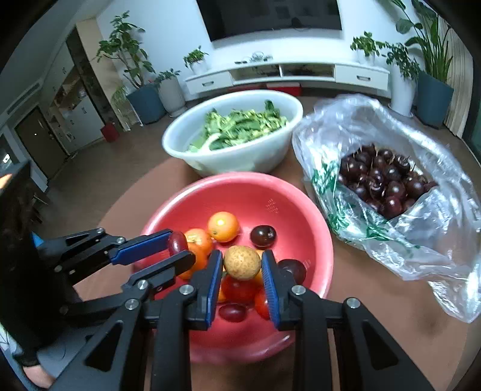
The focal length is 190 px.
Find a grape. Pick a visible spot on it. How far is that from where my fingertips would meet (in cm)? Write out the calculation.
Where the fingertips would meet: at (242, 259), depth ≈ 12.9 cm
Grape: at (177, 242), depth ≈ 13.6 cm
Ahead = object depth - fingertip depth = 13.6 - 12.9 = 0.7 cm
Right of the fingertips ≈ -5.0 cm
Down from the fingertips ≈ -1.0 cm
Straight-line distance = √(ahead² + right² + down²) = √(0.7² + (-5.0)² + (-1.0)²) = 5.1 cm
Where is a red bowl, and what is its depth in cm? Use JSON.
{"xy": [301, 195], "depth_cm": 17.5}
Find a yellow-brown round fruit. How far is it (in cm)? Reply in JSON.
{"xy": [242, 262], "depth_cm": 11.7}
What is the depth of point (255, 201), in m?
0.22
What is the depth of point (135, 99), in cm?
176.3
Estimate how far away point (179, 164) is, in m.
0.37
